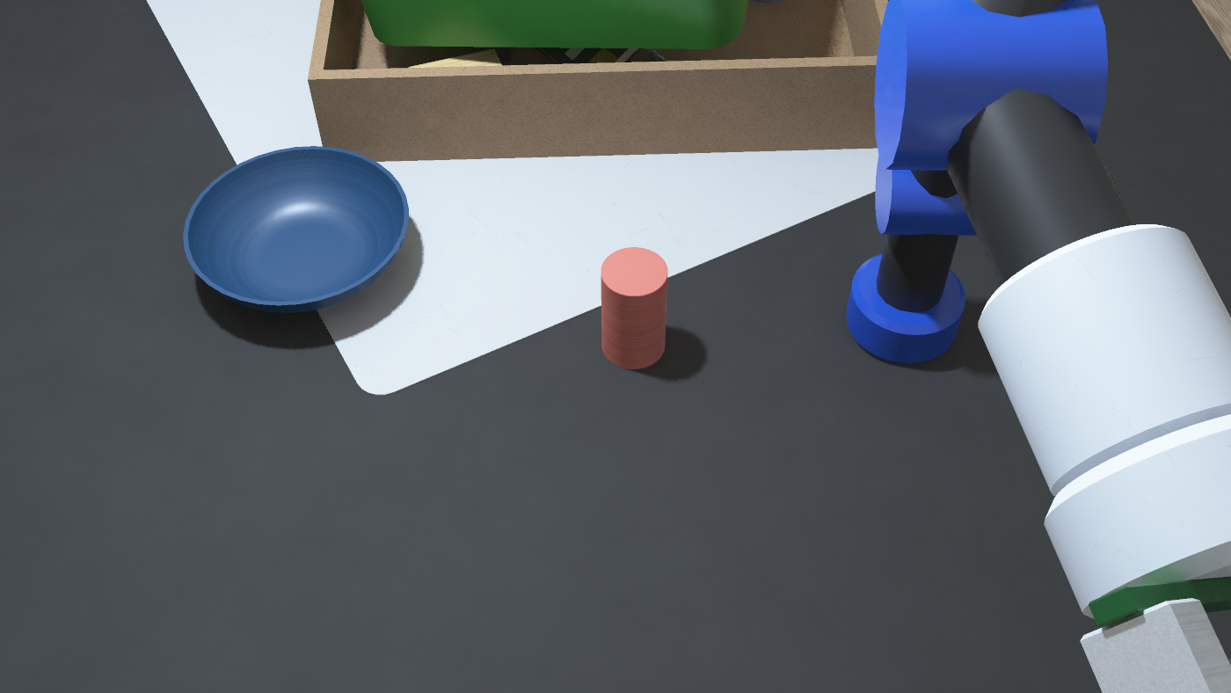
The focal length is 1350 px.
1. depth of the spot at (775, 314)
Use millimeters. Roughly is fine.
867
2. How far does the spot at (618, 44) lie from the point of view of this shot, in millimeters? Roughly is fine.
935
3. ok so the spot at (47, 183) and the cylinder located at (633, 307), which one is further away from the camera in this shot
spot at (47, 183)
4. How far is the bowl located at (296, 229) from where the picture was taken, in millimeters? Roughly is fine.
910
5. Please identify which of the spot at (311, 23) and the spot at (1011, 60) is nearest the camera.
spot at (1011, 60)
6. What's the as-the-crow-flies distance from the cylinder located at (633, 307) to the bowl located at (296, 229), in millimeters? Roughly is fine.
259
